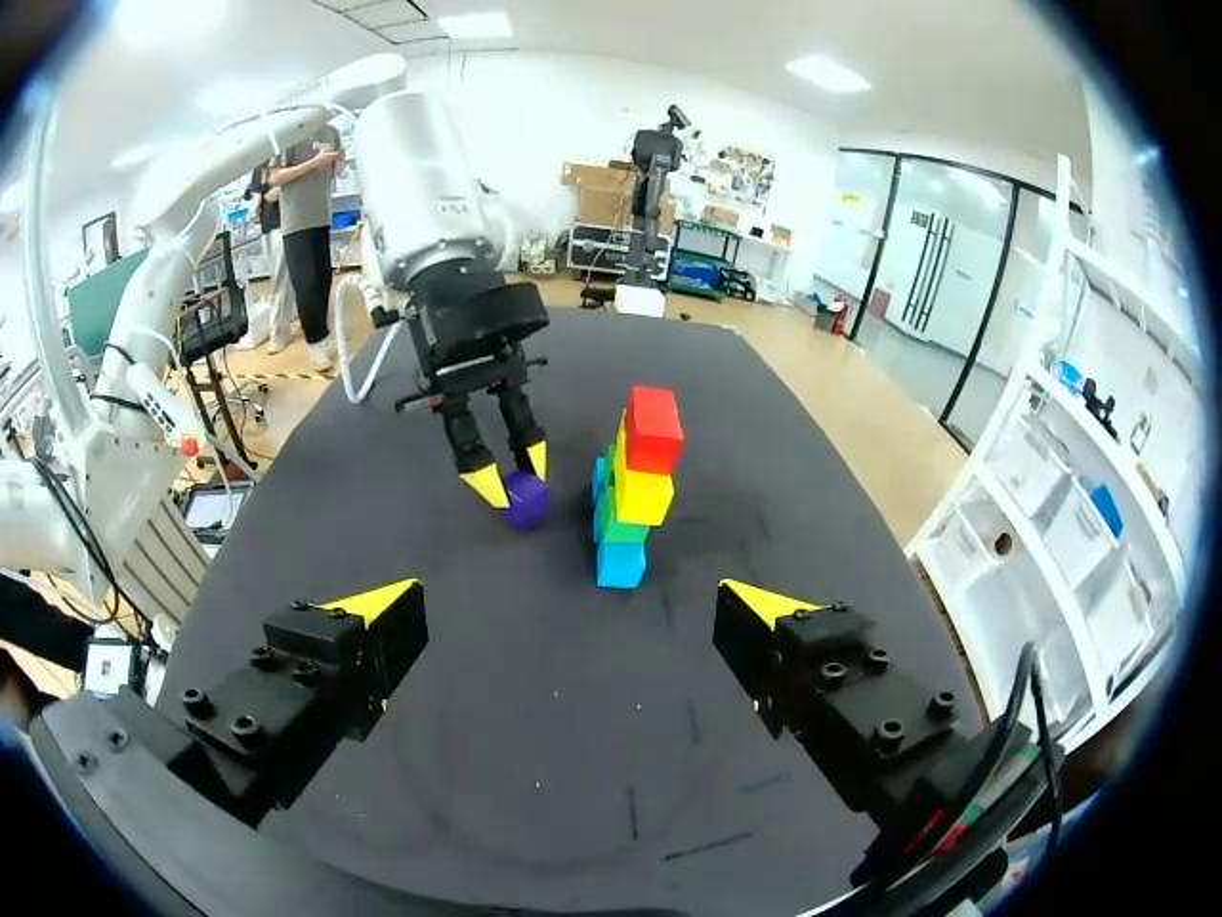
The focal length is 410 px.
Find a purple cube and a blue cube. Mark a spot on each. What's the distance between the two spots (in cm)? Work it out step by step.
Purple cube: pixel (527, 491), depth ≈ 31.1 cm
Blue cube: pixel (621, 562), depth ≈ 27.5 cm
Difference across the image ≈ 8.4 cm
Depth difference = 31.1 − 27.5 = 3.6 cm
Straight-line distance = √(difference across the image² + depth difference²) = √(8.4² + 3.6²) = 9.1 cm
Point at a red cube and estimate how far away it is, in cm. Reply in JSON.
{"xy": [652, 428], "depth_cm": 24.3}
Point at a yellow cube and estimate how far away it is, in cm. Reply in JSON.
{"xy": [642, 495], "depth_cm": 24.8}
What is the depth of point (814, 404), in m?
2.33
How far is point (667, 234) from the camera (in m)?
3.59
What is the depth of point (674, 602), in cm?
27.9
